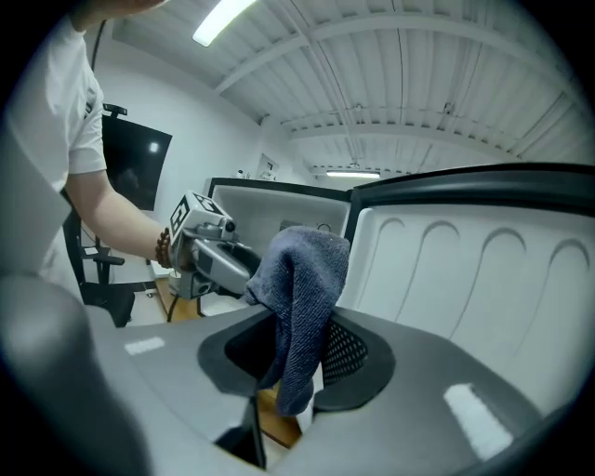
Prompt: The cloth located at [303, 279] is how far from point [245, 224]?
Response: about 0.50 m

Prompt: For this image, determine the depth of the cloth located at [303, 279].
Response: about 0.08 m

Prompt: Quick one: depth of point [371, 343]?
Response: about 0.05 m

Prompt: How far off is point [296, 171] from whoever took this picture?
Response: about 3.20 m

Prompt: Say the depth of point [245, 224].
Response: about 0.53 m

